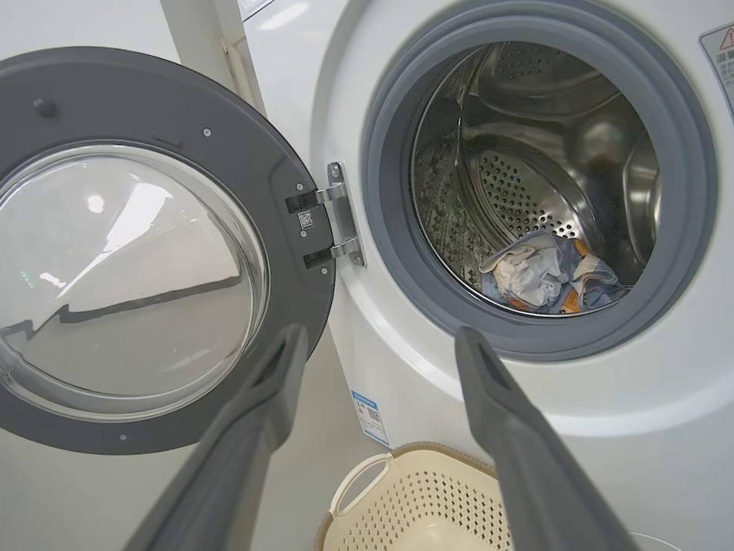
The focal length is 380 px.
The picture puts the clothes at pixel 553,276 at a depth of 44 cm.
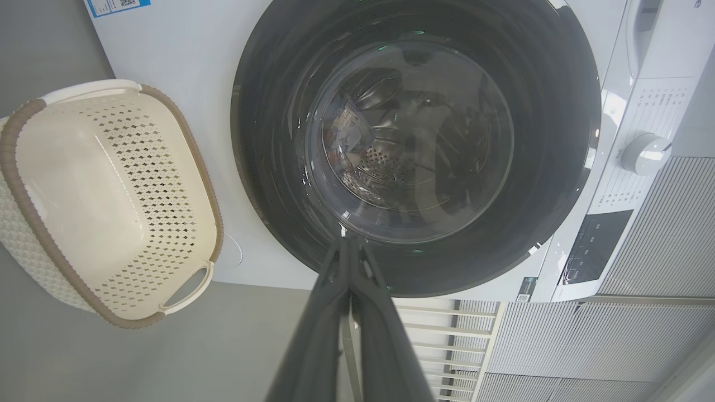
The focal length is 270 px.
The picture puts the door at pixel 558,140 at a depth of 32 cm.
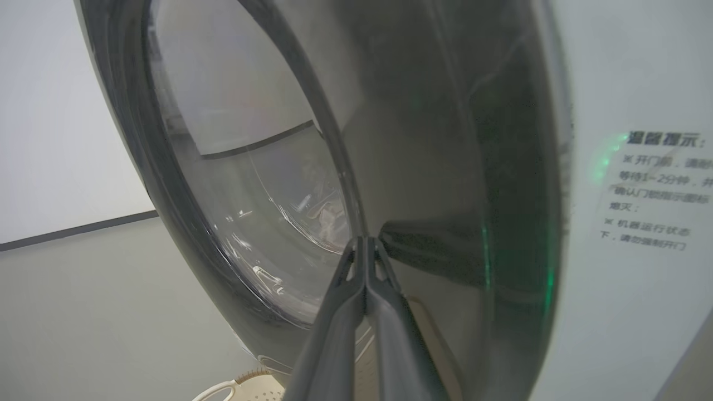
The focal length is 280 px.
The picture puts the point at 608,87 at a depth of 8 cm.
